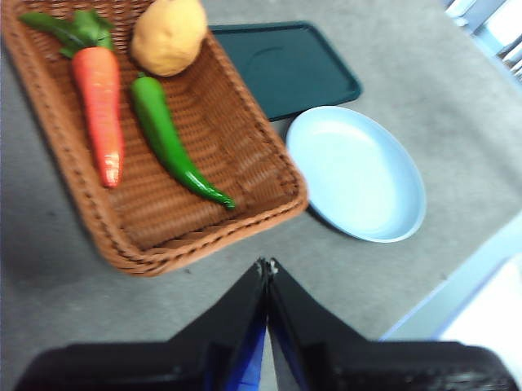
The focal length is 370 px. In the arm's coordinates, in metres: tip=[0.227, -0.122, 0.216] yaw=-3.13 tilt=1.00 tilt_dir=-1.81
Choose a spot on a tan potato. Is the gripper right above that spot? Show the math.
Tan potato: at (169, 34)
Going straight down, the gripper lands at: (172, 369)
Gap right in the picture ≈ -0.057 m
Gap up in the picture ≈ 0.288 m
Picture right, in the arm's axes = (cos(yaw), sin(yaw)) = (cos(-3.13), sin(-3.13)) = (-1.000, -0.012)
Picture up, in the arm's axes = (-sin(yaw), cos(yaw)) = (0.012, -1.000)
Move = gap right × picture right + gap up × picture up = -0.057 × (-1.000, -0.012) + 0.288 × (0.012, -1.000) = (0.060, -0.287) m
New position = tip + move = (0.227, -0.122) + (0.060, -0.287) = (0.287, -0.409) m
Distance to move = √(0.060² + (-0.287)²) = 0.293 m
Lined up (within 0.02 m)? 0.293 ≥ 0.02, so no
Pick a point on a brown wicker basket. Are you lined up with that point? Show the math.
Brown wicker basket: at (164, 213)
Going straight down, the gripper lands at: (172, 369)
Gap right in the picture ≈ -0.029 m
Gap up in the picture ≈ 0.127 m
Picture right, in the arm's axes = (cos(yaw), sin(yaw)) = (cos(-3.13), sin(-3.13)) = (-1.000, -0.012)
Picture up, in the arm's axes = (-sin(yaw), cos(yaw)) = (0.012, -1.000)
Move = gap right × picture right + gap up × picture up = -0.029 × (-1.000, -0.012) + 0.127 × (0.012, -1.000) = (0.031, -0.127) m
New position = tip + move = (0.227, -0.122) + (0.031, -0.127) = (0.258, -0.249) m
Distance to move = √(0.031² + (-0.127)²) = 0.131 m
Lined up (within 0.02 m)? 0.131 ≥ 0.02, so no
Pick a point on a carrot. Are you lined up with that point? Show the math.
Carrot: at (97, 106)
Going straight down, the gripper lands at: (172, 369)
Gap right in the picture ≈ -0.103 m
Gap up in the picture ≈ 0.200 m
Picture right, in the arm's axes = (cos(yaw), sin(yaw)) = (cos(-3.13), sin(-3.13)) = (-1.000, -0.012)
Picture up, in the arm's axes = (-sin(yaw), cos(yaw)) = (0.012, -1.000)
Move = gap right × picture right + gap up × picture up = -0.103 × (-1.000, -0.012) + 0.200 × (0.012, -1.000) = (0.105, -0.199) m
New position = tip + move = (0.227, -0.122) + (0.105, -0.199) = (0.332, -0.321) m
Distance to move = √(0.105² + (-0.199)²) = 0.225 m
Lined up (within 0.02 m)? 0.225 ≥ 0.02, so no
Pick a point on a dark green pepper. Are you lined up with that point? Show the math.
Dark green pepper: at (167, 138)
Going straight down, the gripper lands at: (172, 369)
Gap right in the picture ≈ -0.039 m
Gap up in the picture ≈ 0.188 m
Picture right, in the arm's axes = (cos(yaw), sin(yaw)) = (cos(-3.13), sin(-3.13)) = (-1.000, -0.012)
Picture up, in the arm's axes = (-sin(yaw), cos(yaw)) = (0.012, -1.000)
Move = gap right × picture right + gap up × picture up = -0.039 × (-1.000, -0.012) + 0.188 × (0.012, -1.000) = (0.041, -0.188) m
New position = tip + move = (0.227, -0.122) + (0.041, -0.188) = (0.268, -0.310) m
Distance to move = √(0.041² + (-0.188)²) = 0.192 m
Lined up (within 0.02 m)? 0.192 ≥ 0.02, so no
